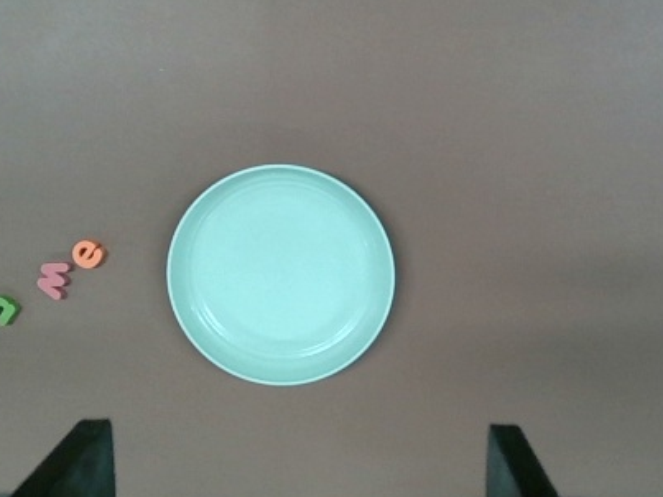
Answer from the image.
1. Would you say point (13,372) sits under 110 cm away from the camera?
yep
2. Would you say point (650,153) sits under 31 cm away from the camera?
nope
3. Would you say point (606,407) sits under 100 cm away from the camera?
yep
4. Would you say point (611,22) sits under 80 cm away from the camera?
yep
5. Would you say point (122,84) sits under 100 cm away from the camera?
yep
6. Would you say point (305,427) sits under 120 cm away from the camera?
yep
